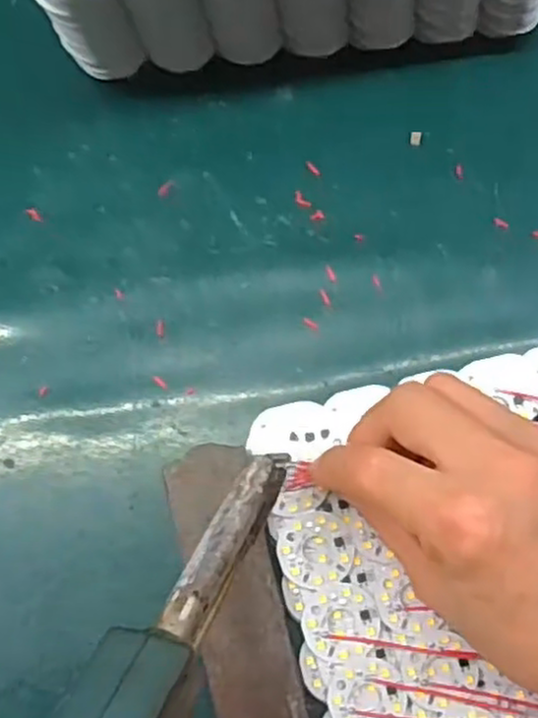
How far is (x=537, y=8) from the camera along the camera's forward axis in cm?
34.1

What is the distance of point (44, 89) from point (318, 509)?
230mm

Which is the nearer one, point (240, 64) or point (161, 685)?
point (161, 685)

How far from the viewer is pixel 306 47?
354 millimetres

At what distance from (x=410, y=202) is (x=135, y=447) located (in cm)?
16.8

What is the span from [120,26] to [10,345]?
0.141 metres

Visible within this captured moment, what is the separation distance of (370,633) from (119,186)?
22.6cm

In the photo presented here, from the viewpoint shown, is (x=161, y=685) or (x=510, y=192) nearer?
(x=161, y=685)

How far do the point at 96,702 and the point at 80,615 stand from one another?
0.122 metres

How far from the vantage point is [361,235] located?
34.3 cm

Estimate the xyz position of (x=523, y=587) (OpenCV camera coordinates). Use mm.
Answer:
(80, 72, 217)

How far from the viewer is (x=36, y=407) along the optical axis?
32.6 centimetres

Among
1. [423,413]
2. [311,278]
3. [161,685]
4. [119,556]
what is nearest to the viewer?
[161,685]

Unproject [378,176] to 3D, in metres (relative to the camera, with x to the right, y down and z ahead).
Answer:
(0.052, -0.084, 0.350)

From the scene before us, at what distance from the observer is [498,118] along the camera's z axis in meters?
0.352

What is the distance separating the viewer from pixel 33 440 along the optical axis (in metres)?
0.323

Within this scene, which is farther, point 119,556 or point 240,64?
point 240,64

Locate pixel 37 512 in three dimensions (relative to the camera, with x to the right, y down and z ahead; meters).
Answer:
(-0.095, 0.065, 0.316)

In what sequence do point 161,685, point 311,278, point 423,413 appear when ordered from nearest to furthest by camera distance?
point 161,685 → point 423,413 → point 311,278

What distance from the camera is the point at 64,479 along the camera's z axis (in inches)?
12.54

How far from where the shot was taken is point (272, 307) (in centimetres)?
33.5

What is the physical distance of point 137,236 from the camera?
0.346 m

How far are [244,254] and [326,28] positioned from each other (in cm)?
10.8
